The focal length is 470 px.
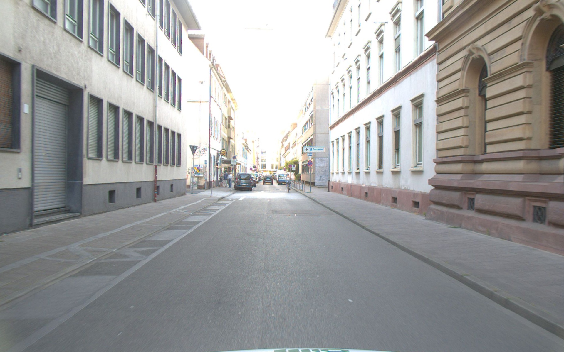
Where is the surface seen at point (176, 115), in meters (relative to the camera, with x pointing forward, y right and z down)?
(29.64, -6.85, -3.46)

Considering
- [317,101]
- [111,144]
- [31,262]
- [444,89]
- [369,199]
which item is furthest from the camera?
[317,101]

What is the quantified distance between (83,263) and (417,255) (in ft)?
21.3

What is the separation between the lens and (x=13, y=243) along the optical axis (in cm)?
984

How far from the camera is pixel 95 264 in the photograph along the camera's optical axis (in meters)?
8.59

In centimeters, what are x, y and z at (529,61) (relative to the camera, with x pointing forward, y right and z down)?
(1034, 529, -233)

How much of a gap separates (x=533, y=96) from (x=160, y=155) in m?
19.7

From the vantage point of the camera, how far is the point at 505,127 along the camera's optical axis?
11283 mm

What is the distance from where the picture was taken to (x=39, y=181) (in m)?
12.8

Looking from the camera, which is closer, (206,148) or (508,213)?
(508,213)

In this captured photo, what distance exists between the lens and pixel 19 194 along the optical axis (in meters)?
11.1

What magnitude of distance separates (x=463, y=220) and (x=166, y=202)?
16636mm

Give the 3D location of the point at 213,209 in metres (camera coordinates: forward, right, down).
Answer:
(23.26, -3.60, 1.68)

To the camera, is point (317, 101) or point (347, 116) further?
point (317, 101)

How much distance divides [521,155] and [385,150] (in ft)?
43.0

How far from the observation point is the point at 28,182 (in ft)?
37.7

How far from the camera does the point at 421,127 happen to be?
18.9m

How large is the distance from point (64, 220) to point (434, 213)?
11.3 m

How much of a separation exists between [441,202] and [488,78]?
4.31 m

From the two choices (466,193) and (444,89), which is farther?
(444,89)

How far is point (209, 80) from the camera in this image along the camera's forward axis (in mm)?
45615

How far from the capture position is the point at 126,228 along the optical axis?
544 inches

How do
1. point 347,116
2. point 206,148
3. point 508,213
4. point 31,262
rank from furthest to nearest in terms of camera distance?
point 206,148 → point 347,116 → point 508,213 → point 31,262
